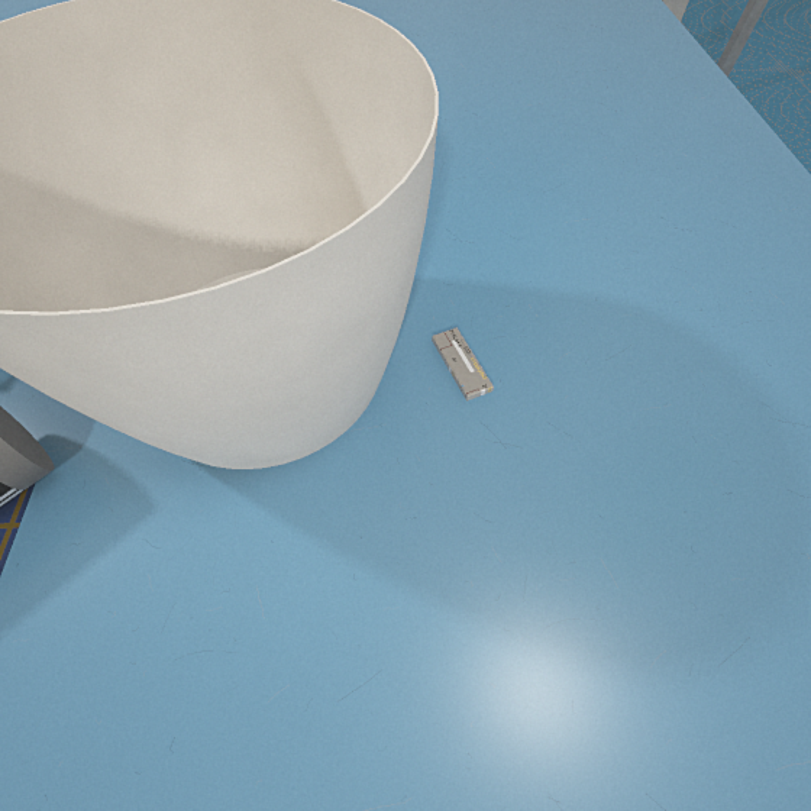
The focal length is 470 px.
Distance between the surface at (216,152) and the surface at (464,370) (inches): 8
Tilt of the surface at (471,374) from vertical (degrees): 90
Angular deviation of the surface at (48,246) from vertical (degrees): 9
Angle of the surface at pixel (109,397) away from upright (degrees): 6
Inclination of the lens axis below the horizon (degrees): 59
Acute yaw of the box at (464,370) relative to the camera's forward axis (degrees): 23
